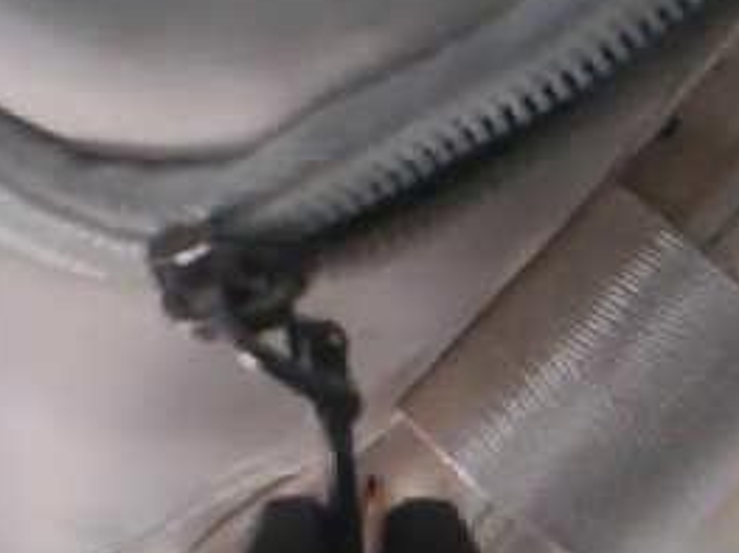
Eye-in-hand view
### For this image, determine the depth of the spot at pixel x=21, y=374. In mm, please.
Its depth is about 151 millimeters.

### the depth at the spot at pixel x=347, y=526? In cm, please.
Looks like 11.0 centimeters.

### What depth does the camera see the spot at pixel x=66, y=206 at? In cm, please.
About 12.6 centimeters.

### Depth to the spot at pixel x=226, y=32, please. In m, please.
Estimated at 0.123 meters.

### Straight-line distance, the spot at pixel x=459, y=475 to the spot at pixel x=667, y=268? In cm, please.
~3.5 centimeters

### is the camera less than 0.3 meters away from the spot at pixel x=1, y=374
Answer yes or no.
yes

